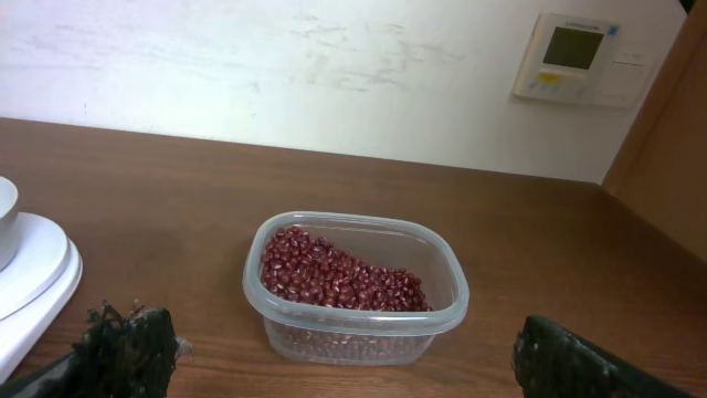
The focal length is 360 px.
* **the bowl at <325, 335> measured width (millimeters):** 155
